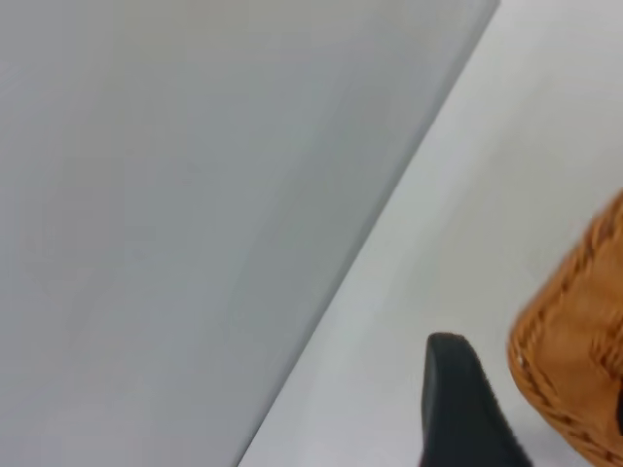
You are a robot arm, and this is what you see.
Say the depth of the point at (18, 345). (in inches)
16.1
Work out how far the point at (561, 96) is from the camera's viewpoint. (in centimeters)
46.3
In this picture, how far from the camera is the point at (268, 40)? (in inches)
16.8
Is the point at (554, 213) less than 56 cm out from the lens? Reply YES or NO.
YES
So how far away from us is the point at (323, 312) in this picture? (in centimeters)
59.0
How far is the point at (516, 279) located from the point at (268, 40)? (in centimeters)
24.8
